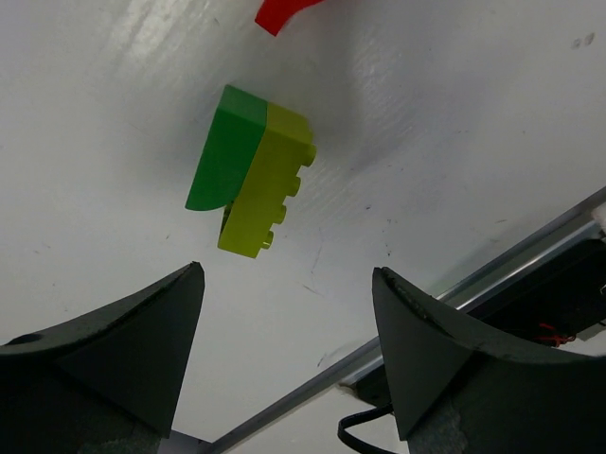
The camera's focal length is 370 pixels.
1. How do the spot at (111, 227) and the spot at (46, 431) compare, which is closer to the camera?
spot at (46, 431)
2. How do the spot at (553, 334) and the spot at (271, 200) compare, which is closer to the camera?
spot at (271, 200)
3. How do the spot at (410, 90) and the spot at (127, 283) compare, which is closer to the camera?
spot at (410, 90)
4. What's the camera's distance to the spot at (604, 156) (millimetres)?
191
